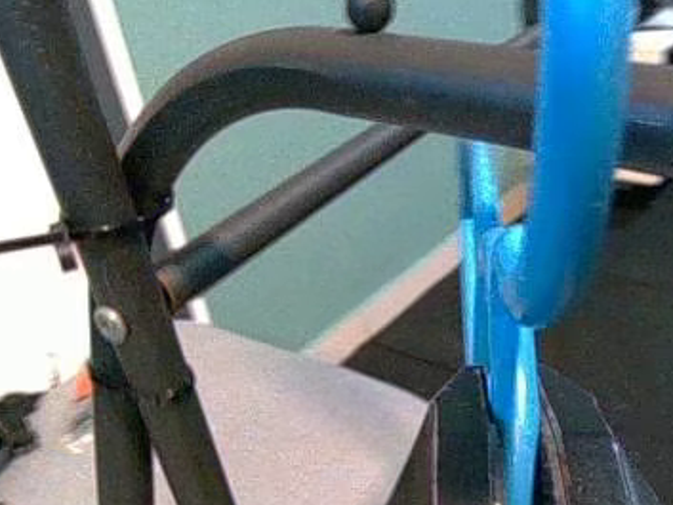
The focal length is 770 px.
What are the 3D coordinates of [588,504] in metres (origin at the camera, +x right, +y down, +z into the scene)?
(0.024, 0.024, 0.071)

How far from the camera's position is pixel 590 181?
0.192 ft

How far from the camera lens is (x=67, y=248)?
20.3cm

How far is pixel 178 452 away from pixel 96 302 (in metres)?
0.056

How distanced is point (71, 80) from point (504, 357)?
0.138 meters

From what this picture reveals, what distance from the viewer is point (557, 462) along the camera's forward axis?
76mm

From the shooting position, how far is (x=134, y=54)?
1.135 metres

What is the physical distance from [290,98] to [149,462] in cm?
13.3

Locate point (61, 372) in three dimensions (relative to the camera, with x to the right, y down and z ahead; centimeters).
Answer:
(-37.5, 16.7, 112.3)

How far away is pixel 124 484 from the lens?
0.233 metres

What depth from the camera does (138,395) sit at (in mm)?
227

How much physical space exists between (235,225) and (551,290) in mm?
188

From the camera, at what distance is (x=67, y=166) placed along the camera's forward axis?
0.192 meters

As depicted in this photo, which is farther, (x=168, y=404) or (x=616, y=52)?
(x=168, y=404)

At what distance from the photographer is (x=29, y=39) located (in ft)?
0.586

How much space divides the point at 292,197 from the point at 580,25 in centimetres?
20.3

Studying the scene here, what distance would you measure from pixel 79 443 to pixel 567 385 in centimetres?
94.3

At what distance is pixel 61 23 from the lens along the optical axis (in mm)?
182

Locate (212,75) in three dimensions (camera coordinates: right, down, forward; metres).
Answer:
(-0.026, -0.038, 0.173)

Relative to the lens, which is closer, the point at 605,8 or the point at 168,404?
the point at 605,8
